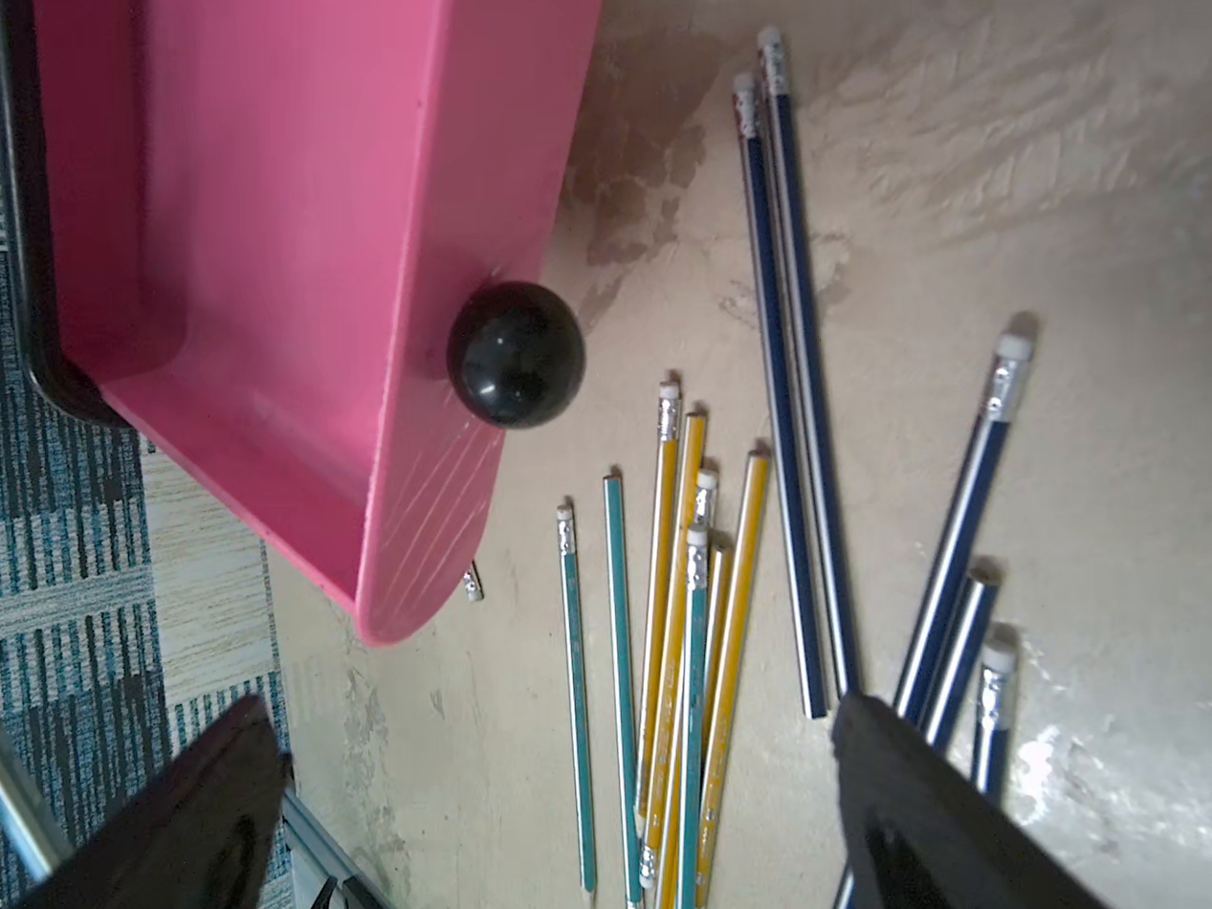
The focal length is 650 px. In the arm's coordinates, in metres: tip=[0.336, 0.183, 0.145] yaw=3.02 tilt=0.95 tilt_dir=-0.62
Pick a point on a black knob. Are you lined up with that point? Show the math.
Black knob: at (517, 343)
Where the gripper would land, going straight down: (929, 553)
Error right in the image: about -0.040 m
Error up in the image: about 0.054 m
Image right, in the arm's axes = (cos(yaw), sin(yaw)) = (cos(3.02), sin(3.02)) = (-0.993, 0.121)
Image up, in the arm's axes = (-sin(yaw), cos(yaw)) = (-0.121, -0.993)
Move = error right * image right + error up * image up = -0.040 * (-0.993, 0.121) + 0.054 * (-0.121, -0.993) = (0.033, -0.058) m
New position = tip + move = (0.336, 0.183) + (0.033, -0.058) = (0.369, 0.125) m
Distance to move = sqrt(0.033^2 + (-0.058)^2) = 0.067 m
Lined up (within 0.02 m)? 0.067 >= 0.02, so no
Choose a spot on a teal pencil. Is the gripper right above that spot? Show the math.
Teal pencil: at (568, 526)
Where the gripper would land, going straight down: (929, 553)
Error right in the image: about -0.152 m
Error up in the image: about -0.028 m (as if seen from straight overhead; perspective puts the point's pixel above the landing spot)
Image right, in the arm's axes = (cos(yaw), sin(yaw)) = (cos(3.02), sin(3.02)) = (-0.993, 0.121)
Image up, in the arm's axes = (-sin(yaw), cos(yaw)) = (-0.121, -0.993)
Move = error right * image right + error up * image up = -0.152 * (-0.993, 0.121) + (-0.028) * (-0.121, -0.993) = (0.154, 0.009) m
New position = tip + move = (0.336, 0.183) + (0.154, 0.009) = (0.490, 0.192) m
Distance to move = sqrt(0.154^2 + 0.009^2) = 0.154 m
Lined up (within 0.02 m)? 0.154 >= 0.02, so no
